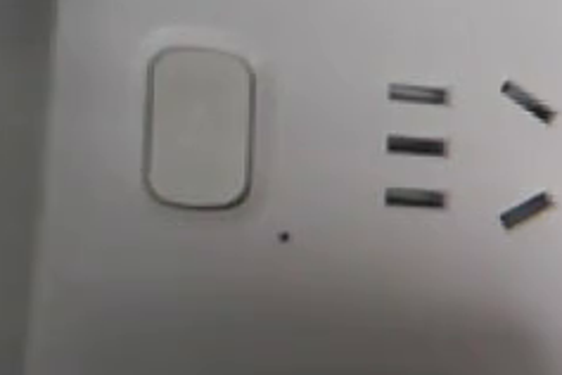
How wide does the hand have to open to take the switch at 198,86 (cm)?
1.1 centimetres
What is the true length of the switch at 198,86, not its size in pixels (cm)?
1.7 centimetres
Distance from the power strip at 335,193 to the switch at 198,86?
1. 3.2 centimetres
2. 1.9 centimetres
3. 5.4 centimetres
2
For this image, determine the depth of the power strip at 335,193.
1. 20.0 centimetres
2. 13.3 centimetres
2
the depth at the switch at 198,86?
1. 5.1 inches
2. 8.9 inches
1
